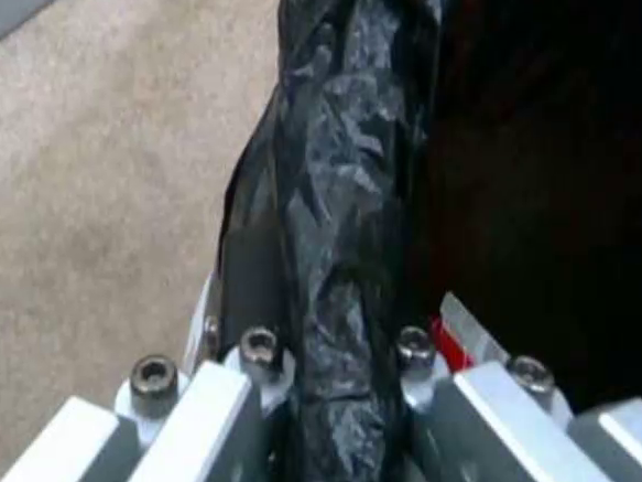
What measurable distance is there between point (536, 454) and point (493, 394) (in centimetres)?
1.1

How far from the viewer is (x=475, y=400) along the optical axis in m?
0.088

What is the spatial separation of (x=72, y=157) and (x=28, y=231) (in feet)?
0.235

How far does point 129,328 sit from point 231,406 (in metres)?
0.378

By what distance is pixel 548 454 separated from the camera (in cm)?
7.9

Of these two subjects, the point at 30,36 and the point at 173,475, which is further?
the point at 30,36

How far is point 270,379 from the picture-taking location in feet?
0.327

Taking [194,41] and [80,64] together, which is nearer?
[80,64]

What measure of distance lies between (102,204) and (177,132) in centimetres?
10.0

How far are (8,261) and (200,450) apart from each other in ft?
1.377

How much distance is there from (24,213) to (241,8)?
0.322 m

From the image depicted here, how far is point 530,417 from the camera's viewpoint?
3.33 inches

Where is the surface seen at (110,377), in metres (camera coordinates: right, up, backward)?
(-0.166, -0.081, -0.409)

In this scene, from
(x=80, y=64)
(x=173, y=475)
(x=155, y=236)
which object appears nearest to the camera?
(x=173, y=475)

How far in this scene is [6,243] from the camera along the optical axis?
0.425 metres

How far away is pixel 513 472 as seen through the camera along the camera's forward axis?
8.0 centimetres

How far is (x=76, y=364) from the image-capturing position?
40.4 centimetres

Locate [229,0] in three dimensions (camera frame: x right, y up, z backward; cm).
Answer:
(-11.2, 22.0, -64.0)

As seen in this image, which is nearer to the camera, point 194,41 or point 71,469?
point 71,469

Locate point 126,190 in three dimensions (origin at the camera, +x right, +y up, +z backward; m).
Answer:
(-0.183, 0.036, -0.485)

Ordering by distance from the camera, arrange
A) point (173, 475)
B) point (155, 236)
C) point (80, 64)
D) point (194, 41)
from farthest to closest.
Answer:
1. point (194, 41)
2. point (80, 64)
3. point (155, 236)
4. point (173, 475)

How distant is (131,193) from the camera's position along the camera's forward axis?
1.595 feet

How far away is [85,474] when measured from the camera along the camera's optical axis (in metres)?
0.074
